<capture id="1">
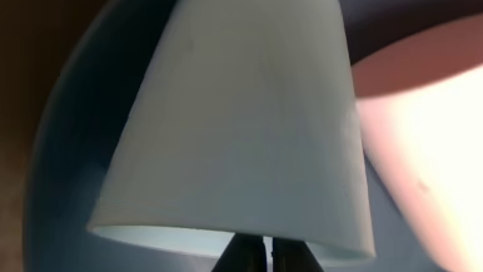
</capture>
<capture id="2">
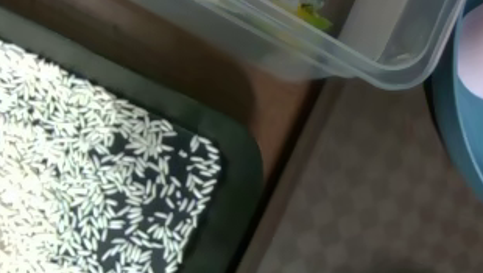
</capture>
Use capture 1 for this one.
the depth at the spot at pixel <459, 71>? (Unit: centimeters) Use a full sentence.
The distance between the lens and the spot at pixel <459, 71> is 11.4 cm.
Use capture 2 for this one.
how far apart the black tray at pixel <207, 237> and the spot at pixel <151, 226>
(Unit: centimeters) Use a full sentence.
The vector from the black tray at pixel <207, 237> to the spot at pixel <151, 226> has a length of 2.8 cm.
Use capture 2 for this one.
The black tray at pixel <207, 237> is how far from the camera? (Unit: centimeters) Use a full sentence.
From where the picture was taken, the black tray at pixel <207, 237> is about 25.5 cm away.
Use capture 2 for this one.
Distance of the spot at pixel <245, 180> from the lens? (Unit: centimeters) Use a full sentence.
Along the camera's viewing axis, the spot at pixel <245, 180> is 25.9 cm out.
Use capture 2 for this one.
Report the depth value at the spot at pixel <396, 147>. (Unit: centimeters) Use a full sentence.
Measured from the camera, the spot at pixel <396, 147> is 28.3 cm away.
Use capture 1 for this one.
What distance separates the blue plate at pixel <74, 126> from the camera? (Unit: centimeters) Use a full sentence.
The camera sees the blue plate at pixel <74, 126> at a depth of 11.8 cm.
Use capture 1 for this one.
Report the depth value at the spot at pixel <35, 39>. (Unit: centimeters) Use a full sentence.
Relative to the camera, the spot at pixel <35, 39> sits at a depth of 15.4 cm.
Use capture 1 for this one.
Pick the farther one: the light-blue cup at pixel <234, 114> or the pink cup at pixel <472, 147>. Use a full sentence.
Between the light-blue cup at pixel <234, 114> and the pink cup at pixel <472, 147>, the more distant from the lens is the pink cup.
